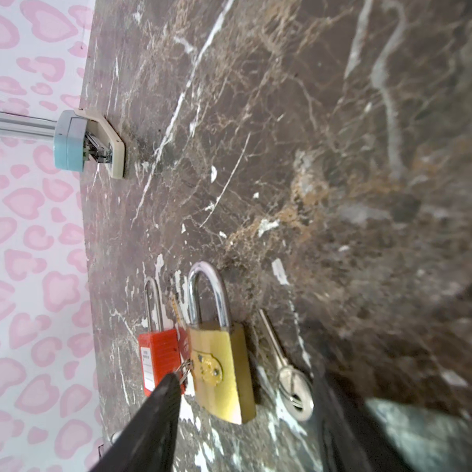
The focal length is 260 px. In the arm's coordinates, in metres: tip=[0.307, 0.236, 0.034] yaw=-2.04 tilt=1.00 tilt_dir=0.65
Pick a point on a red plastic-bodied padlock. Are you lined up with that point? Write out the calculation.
Red plastic-bodied padlock: pixel (159, 346)
Going straight down, the gripper lands at: (291, 364)
Error right in the image ≈ -0.117 m
Error up in the image ≈ -0.033 m (as if seen from straight overhead; perspective puts the point's pixel above the landing spot)
Image right, in the arm's axes = (cos(yaw), sin(yaw)) = (cos(-2.04), sin(-2.04)) = (-0.452, -0.892)
Image up, in the arm's axes = (-sin(yaw), cos(yaw)) = (0.892, -0.452)
Move = error right * image right + error up * image up = -0.117 * (-0.452, -0.892) + (-0.033) * (0.892, -0.452) = (0.023, 0.119) m
Goal = tip + move = (0.307, 0.236) + (0.023, 0.119) = (0.330, 0.355) m
Distance to move = sqrt(0.023^2 + 0.119^2) = 0.121 m
Lined up (within 0.02 m)? 0.121 >= 0.02, so no
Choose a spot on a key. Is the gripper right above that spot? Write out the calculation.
Key: pixel (295, 387)
Going straight down, the gripper lands at: (291, 364)
Error right in the image ≈ 0.003 m
Error up in the image ≈ -0.008 m
Image right, in the arm's axes = (cos(yaw), sin(yaw)) = (cos(-2.04), sin(-2.04)) = (-0.452, -0.892)
Image up, in the arm's axes = (-sin(yaw), cos(yaw)) = (0.892, -0.452)
Move = error right * image right + error up * image up = 0.003 * (-0.452, -0.892) + (-0.008) * (0.892, -0.452) = (-0.008, 0.001) m
Goal = tip + move = (0.307, 0.236) + (-0.008, 0.001) = (0.299, 0.237) m
Distance to move = sqrt((-0.008)^2 + 0.001^2) = 0.008 m
Lined up (within 0.02 m)? 0.008 < 0.02, so yes
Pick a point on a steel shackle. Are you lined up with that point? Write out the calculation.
Steel shackle: pixel (201, 268)
Going straight down, the gripper lands at: (291, 364)
Error right in the image ≈ -0.054 m
Error up in the image ≈ 0.031 m
Image right, in the arm's axes = (cos(yaw), sin(yaw)) = (cos(-2.04), sin(-2.04)) = (-0.452, -0.892)
Image up, in the arm's axes = (-sin(yaw), cos(yaw)) = (0.892, -0.452)
Move = error right * image right + error up * image up = -0.054 * (-0.452, -0.892) + 0.031 * (0.892, -0.452) = (0.052, 0.034) m
Goal = tip + move = (0.307, 0.236) + (0.052, 0.034) = (0.359, 0.270) m
Distance to move = sqrt(0.052^2 + 0.034^2) = 0.062 m
Lined up (within 0.02 m)? 0.062 >= 0.02, so no
